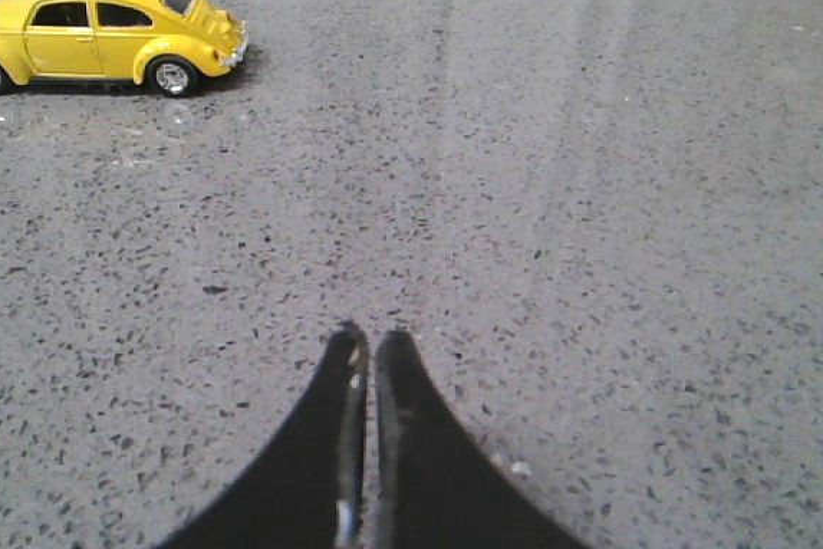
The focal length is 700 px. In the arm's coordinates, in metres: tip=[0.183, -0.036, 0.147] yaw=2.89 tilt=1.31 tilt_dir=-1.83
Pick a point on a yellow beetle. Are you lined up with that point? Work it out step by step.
Yellow beetle: pixel (107, 20)
Where the gripper would land if it went straight down: (377, 513)
Gap right in the image ≈ -0.091 m
Gap up in the image ≈ 0.170 m
Image right, in the arm's axes = (cos(yaw), sin(yaw)) = (cos(2.89), sin(2.89)) = (-0.969, 0.249)
Image up, in the arm's axes = (-sin(yaw), cos(yaw)) = (-0.249, -0.969)
Move = gap right × image right + gap up × image up = -0.091 × (-0.969, 0.249) + 0.170 × (-0.249, -0.969) = (0.046, -0.187) m
Target = tip + move = (0.183, -0.036) + (0.046, -0.187) = (0.229, -0.223) m
Length of the move = √(0.046² + (-0.187)²) = 0.193 m
Lined up (within 0.02 m)? 0.193 ≥ 0.02, so no
